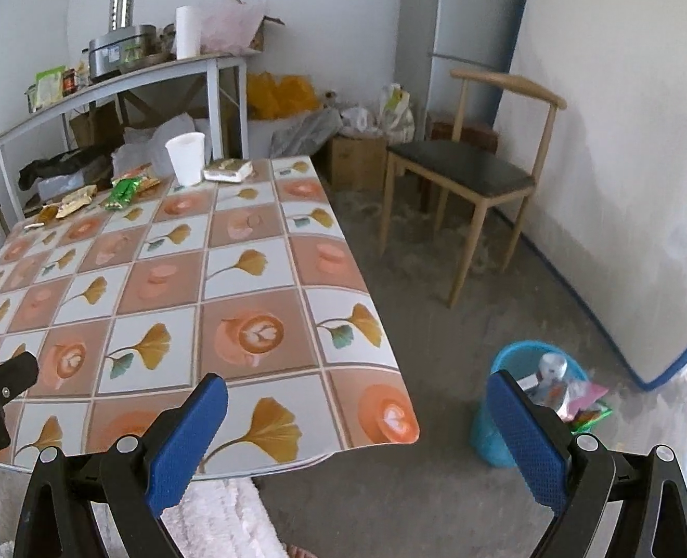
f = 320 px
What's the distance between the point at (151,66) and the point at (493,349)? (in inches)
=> 52.5 in
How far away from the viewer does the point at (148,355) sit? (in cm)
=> 23.6 cm
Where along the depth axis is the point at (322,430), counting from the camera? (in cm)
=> 19.6 cm
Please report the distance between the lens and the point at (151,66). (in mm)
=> 674 mm
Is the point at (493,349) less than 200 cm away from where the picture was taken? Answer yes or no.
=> yes
